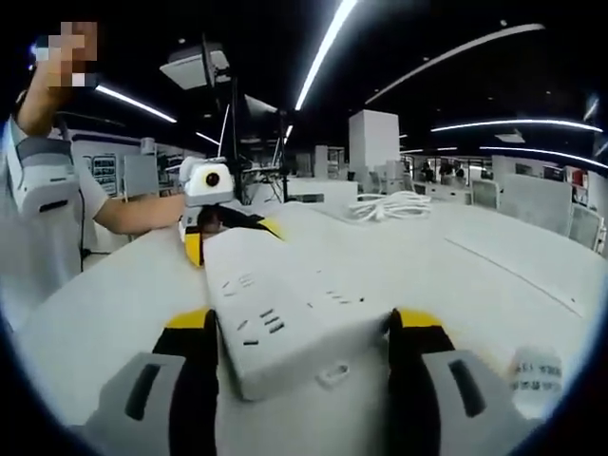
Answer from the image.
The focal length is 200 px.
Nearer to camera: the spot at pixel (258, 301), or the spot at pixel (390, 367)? the spot at pixel (390, 367)
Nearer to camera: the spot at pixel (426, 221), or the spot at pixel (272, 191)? the spot at pixel (426, 221)
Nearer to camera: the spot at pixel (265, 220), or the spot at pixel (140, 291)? the spot at pixel (140, 291)
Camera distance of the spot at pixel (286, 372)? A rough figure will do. 3 inches
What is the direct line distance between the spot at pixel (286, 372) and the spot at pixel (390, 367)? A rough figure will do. 2 inches
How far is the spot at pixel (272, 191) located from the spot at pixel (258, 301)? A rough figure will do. 75 inches
